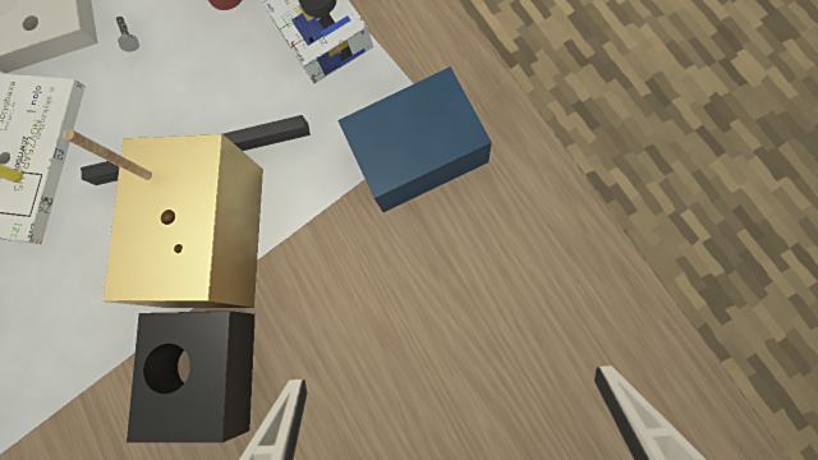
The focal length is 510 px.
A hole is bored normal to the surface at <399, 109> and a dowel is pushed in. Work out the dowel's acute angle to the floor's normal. 0 deg
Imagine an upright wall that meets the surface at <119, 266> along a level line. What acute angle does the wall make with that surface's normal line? 0 deg
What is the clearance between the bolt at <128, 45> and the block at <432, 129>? 19.3 cm
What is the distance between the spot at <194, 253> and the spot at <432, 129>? 16.4 cm
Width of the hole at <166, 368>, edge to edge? 3.0 cm
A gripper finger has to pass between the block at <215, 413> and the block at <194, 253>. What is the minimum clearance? 0.4 cm
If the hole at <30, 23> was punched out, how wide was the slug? 1.4 cm
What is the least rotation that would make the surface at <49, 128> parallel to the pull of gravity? 90 deg
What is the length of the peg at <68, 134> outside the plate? 6.4 cm
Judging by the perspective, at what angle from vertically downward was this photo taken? 13 deg
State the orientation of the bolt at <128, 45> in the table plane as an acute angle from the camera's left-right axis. 65 deg
